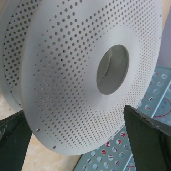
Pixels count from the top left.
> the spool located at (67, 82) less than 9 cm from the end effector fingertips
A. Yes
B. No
A. Yes
